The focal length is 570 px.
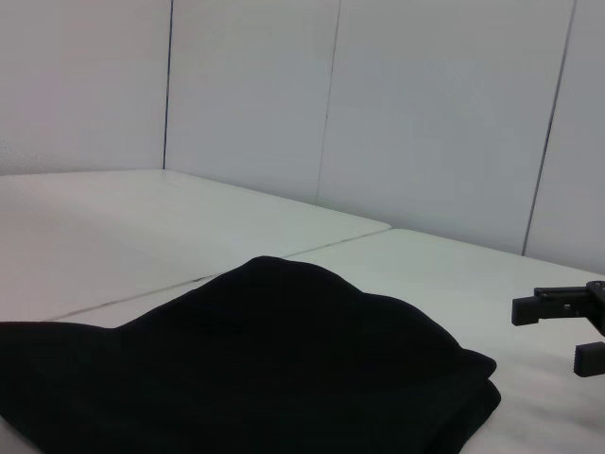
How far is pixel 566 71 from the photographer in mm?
815

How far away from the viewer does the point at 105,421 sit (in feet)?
1.083

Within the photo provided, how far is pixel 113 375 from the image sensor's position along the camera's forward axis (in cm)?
37.9

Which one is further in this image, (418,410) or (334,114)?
(334,114)

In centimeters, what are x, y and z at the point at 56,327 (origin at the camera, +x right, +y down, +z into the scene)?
(-17.9, 7.2, 43.4)

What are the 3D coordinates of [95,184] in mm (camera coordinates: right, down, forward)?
(-345, -79, 994)

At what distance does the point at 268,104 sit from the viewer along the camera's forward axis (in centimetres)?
107.9

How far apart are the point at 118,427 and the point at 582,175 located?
732 millimetres

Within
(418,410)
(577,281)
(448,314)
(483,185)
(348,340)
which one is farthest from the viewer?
(483,185)

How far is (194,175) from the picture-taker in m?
1.190

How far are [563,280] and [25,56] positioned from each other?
89.6cm

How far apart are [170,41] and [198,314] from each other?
840 millimetres

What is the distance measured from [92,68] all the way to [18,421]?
34.05 inches

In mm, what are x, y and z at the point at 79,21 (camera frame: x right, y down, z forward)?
(-378, -368, 1019)

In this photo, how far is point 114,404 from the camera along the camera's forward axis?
1.145 ft

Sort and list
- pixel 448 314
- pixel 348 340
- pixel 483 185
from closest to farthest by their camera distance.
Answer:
1. pixel 348 340
2. pixel 448 314
3. pixel 483 185

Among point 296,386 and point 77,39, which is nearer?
point 296,386

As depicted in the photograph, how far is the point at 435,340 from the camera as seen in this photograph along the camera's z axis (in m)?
0.479

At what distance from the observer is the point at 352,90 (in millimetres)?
990

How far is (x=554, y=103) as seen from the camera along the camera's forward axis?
827 millimetres

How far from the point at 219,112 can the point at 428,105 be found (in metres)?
0.421

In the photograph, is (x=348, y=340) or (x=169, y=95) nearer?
(x=348, y=340)

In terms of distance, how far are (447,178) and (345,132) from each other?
0.647 feet
